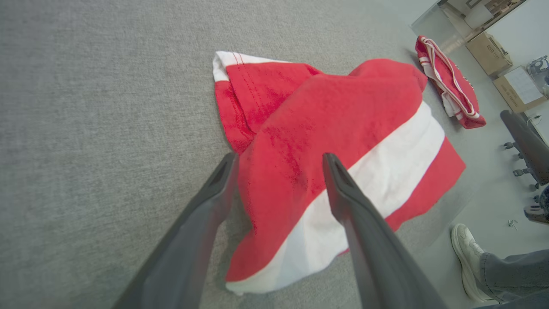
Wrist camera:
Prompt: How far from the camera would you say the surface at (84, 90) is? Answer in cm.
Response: ~11 cm

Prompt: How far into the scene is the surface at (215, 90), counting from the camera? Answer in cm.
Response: ~15 cm

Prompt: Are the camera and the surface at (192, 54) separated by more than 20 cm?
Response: No

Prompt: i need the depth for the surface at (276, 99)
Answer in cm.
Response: ~16 cm

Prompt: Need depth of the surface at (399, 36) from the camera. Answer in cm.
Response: ~39 cm

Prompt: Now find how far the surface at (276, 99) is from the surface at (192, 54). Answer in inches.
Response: ~3 in

